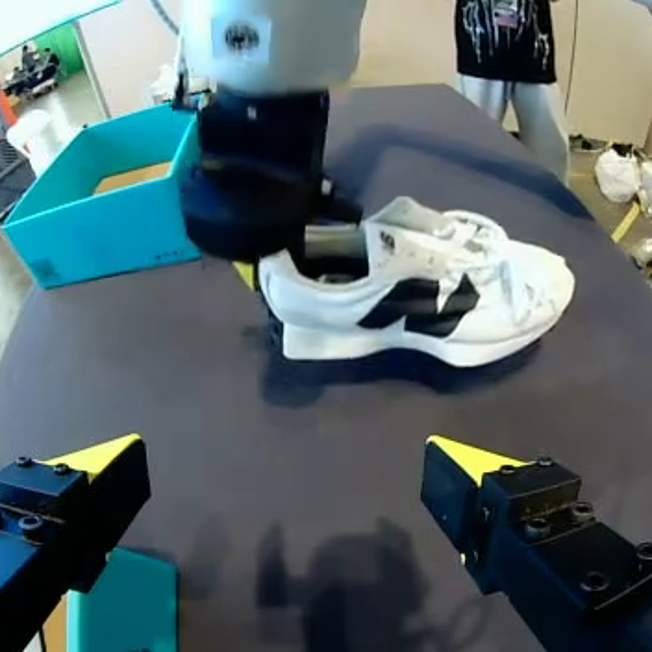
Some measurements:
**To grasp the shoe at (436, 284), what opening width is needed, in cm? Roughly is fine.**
Something like 12 cm.

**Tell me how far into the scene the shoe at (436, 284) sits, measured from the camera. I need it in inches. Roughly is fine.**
About 11 in from the camera.

